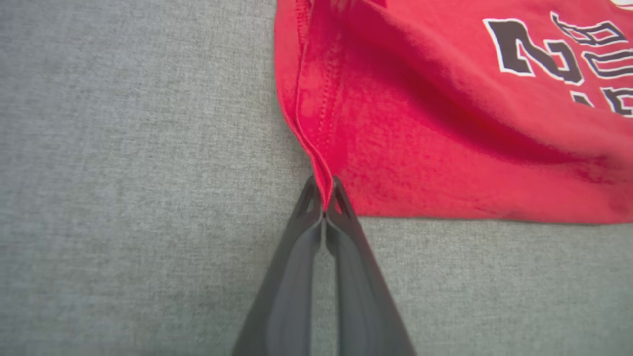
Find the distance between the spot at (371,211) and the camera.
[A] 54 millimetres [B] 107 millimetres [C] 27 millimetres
[B]
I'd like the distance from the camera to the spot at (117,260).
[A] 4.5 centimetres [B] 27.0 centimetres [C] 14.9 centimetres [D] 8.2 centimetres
[D]
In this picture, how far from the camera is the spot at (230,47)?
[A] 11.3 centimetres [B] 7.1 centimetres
[A]
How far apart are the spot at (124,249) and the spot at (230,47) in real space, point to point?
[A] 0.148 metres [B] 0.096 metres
[B]
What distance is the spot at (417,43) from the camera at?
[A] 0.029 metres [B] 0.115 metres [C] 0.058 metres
[B]
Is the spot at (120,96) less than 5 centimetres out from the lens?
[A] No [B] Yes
[A]
